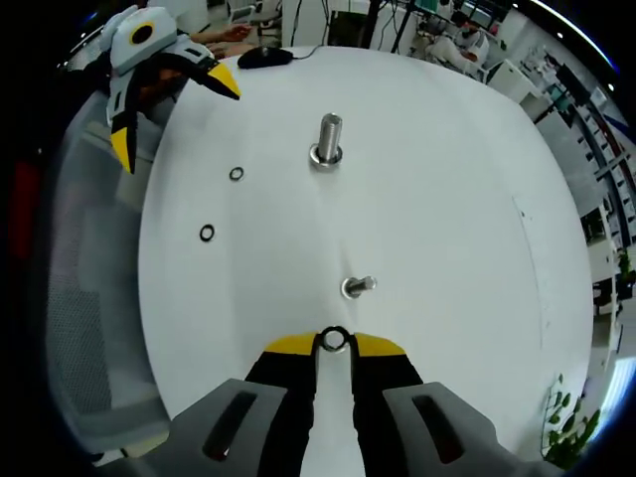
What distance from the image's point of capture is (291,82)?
0.891 ft

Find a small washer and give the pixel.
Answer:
(335, 341)

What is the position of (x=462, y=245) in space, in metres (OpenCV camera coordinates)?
(0.166, 0.003, 0.216)

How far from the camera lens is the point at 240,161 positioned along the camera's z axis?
0.22 meters

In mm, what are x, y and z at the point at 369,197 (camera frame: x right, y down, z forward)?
(47, -49, 220)

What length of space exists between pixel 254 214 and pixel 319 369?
16.3 centimetres

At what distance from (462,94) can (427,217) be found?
41.6 cm

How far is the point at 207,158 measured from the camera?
8.58 inches

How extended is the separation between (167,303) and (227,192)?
138 millimetres

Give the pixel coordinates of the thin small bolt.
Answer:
(358, 286)

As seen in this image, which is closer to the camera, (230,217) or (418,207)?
(230,217)

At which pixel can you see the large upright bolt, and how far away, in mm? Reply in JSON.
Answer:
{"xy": [328, 139], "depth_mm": 182}

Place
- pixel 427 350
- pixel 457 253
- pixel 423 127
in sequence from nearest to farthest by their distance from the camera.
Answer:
1. pixel 427 350
2. pixel 457 253
3. pixel 423 127

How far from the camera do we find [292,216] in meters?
0.21

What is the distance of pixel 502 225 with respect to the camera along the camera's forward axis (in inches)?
9.24

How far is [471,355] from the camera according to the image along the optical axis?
18.0 cm

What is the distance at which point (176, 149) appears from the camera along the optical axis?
0.720ft

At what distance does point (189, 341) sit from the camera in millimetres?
162

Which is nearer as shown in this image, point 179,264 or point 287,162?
point 179,264

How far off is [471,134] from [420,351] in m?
0.38
